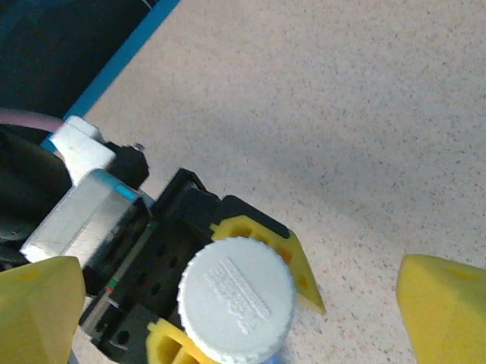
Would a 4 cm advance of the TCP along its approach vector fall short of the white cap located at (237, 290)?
no
